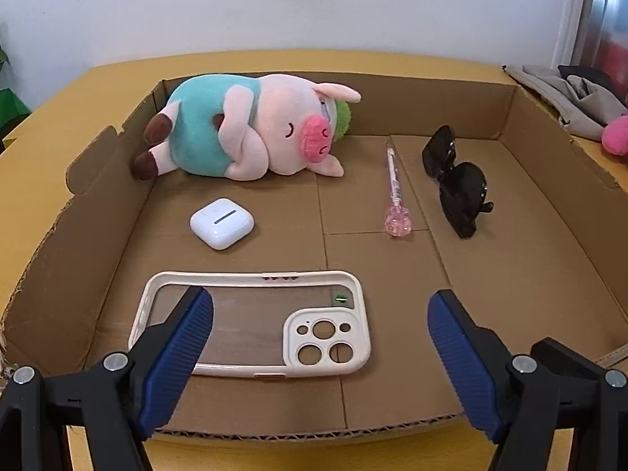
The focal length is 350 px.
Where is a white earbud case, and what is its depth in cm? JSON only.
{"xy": [222, 223], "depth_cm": 25.5}
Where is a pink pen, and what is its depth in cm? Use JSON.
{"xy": [395, 195], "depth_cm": 30.7}
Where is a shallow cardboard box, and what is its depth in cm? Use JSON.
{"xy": [566, 190], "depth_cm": 29.8}
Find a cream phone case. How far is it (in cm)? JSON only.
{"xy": [260, 323], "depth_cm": 21.2}
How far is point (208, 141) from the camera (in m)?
0.285
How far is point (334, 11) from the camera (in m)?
0.714
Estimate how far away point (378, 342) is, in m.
0.205
